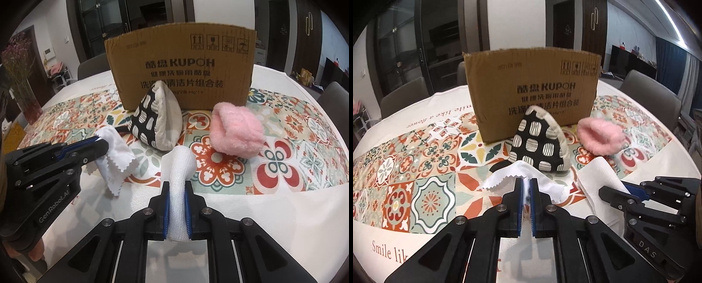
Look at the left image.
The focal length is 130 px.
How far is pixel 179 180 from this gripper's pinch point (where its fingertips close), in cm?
2.7

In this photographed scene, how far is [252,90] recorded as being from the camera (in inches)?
11.09

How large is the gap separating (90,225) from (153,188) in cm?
9.7

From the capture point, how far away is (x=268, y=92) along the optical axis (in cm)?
27.7

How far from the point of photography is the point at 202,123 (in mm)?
211

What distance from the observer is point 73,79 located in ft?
4.539

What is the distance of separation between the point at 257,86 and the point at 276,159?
25.6 cm

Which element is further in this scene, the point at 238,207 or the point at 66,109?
the point at 66,109

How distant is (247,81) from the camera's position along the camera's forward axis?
0.167 metres

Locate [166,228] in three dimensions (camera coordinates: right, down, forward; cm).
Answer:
(-0.6, 4.4, 6.7)

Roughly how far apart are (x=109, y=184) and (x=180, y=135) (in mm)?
119

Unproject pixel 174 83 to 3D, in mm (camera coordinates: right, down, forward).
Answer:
(-4, -105, 193)

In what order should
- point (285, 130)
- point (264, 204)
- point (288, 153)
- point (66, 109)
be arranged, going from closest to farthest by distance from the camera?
point (264, 204), point (288, 153), point (285, 130), point (66, 109)

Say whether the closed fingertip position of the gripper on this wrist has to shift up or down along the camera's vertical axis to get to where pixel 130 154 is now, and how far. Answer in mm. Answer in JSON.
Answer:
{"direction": "up", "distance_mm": 31}

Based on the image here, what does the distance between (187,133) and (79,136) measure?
0.222 meters

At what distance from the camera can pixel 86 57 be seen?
1.241m

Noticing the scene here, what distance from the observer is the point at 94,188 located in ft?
0.504

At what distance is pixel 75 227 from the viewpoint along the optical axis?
117 mm

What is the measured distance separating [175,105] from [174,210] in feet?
0.491

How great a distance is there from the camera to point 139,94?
21.8cm

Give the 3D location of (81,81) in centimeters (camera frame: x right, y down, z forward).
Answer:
(-58.1, -41.9, 59.2)

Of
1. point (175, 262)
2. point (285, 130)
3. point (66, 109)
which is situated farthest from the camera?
point (66, 109)

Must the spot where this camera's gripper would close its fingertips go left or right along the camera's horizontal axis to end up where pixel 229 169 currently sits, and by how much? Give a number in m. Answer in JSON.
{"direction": "right", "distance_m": 0.064}

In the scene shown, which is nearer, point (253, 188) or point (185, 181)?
point (185, 181)

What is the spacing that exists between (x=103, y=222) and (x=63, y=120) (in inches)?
16.12

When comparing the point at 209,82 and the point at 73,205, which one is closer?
the point at 73,205

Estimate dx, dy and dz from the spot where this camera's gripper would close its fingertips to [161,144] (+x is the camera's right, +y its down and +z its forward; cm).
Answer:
(-1.9, -4.3, 2.9)
